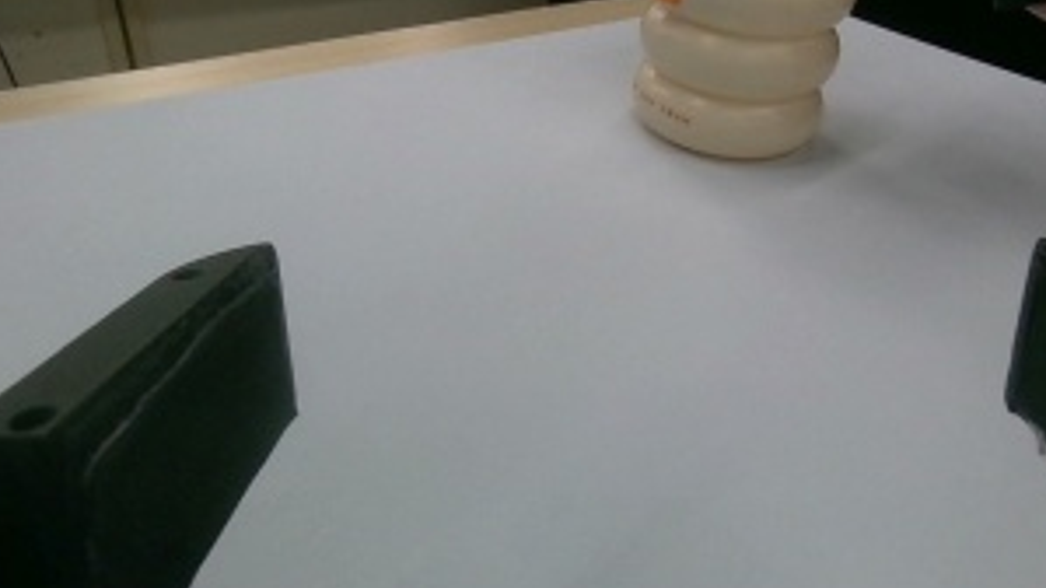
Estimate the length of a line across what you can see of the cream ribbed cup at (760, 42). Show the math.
Actual size ~ 9.4 cm
Edge pixels: (648, 10), (833, 63)
Size in the image = sqrt((833 - 648)**2 + (63 - 10)**2) = 192 px
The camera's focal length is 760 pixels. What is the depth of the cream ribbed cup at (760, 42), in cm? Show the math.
Depth = focal length * actual size / size in the image = 760 * 9.4 / 192 = 37.2 cm
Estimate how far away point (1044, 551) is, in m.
0.20
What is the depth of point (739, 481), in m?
0.22
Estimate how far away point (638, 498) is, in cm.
20.7
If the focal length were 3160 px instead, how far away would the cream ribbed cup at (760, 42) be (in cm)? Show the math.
Depth = focal length * actual size / size in the image = 3160 * 9.4 / 192 = 154.7 cm
